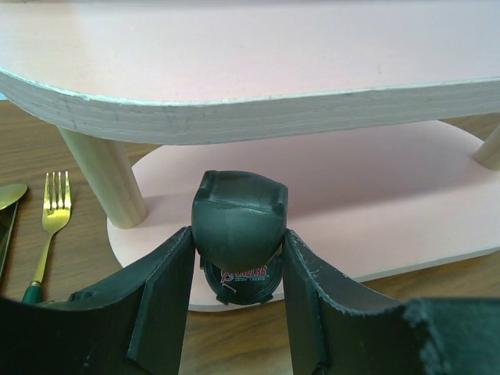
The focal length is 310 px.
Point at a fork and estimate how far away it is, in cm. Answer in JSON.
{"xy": [51, 212], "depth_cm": 28.0}
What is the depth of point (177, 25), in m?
0.108
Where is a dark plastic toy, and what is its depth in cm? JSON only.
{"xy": [238, 212], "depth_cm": 12.5}
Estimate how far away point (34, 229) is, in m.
0.271
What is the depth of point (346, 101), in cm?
9.2
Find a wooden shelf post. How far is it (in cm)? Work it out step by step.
Position in the image: (101, 176)
Edge pixels: (88, 181), (128, 158)
Size in the image = √((128 - 88)² + (181 - 158)²) = 46 px
True size ≈ 2.9 cm
Distance from the camera = focal length × true size / size in the image = 310 × 2.9 / 46 = 19.5 cm
